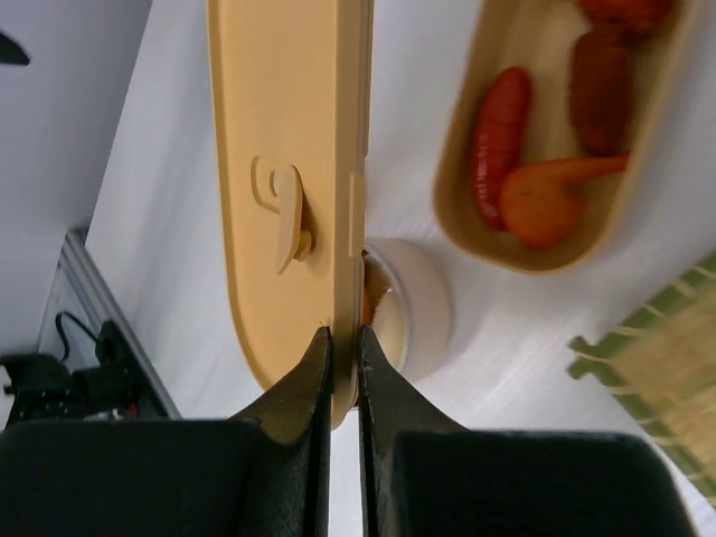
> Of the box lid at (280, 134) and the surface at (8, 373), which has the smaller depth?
The box lid at (280, 134)
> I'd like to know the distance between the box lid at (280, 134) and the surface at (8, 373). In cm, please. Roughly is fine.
51 cm
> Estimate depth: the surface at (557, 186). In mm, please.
233 mm
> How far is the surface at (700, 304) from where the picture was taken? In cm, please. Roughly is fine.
21 cm
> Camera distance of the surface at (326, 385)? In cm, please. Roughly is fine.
10 cm
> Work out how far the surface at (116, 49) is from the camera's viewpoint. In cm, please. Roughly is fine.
60 cm
